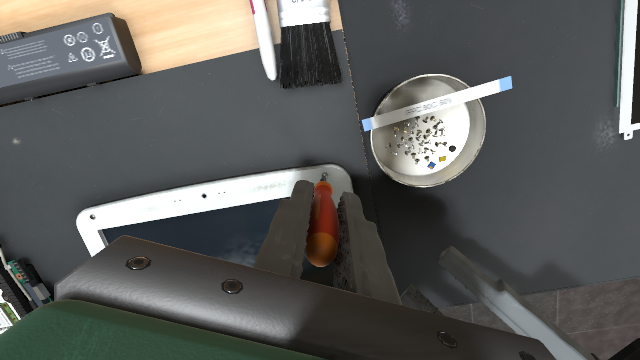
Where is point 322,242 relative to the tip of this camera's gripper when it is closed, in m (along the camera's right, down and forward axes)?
(-0.001, 0.013, -0.054)

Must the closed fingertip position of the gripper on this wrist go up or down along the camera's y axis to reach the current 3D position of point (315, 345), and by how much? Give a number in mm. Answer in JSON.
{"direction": "down", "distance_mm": 17}

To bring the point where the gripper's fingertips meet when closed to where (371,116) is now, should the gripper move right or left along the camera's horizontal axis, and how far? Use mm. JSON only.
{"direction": "right", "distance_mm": 41}

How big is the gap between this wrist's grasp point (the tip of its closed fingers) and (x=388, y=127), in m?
0.107

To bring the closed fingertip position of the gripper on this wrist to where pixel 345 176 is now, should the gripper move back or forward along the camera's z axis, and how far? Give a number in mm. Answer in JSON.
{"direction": "forward", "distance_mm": 69}

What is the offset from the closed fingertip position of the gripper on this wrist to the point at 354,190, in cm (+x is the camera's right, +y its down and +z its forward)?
(3.0, -0.5, 8.8)

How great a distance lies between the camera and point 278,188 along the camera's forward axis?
25.9 cm

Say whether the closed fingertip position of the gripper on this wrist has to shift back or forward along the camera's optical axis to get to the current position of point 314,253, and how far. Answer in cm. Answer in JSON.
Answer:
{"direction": "back", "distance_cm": 5.5}

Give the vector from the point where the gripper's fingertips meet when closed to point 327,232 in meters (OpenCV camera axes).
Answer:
(0.001, 0.010, -0.047)

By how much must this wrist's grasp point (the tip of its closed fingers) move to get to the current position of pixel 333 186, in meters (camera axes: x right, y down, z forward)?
(0.009, -0.009, 0.072)

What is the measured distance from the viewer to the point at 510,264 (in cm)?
29.2

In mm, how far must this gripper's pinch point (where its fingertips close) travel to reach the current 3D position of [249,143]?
111

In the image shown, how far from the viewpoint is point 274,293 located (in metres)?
0.066

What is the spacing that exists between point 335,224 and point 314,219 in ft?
0.036

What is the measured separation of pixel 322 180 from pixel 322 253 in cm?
10.5

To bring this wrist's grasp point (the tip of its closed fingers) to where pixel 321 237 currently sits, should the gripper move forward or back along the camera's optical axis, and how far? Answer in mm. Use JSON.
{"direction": "back", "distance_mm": 52}

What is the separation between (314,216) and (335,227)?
13 millimetres

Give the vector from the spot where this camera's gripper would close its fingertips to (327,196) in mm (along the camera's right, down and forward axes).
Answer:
(2, -5, -1)

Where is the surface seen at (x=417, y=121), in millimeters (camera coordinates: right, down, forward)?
(82, -49, 246)

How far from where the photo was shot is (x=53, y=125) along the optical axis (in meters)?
0.262
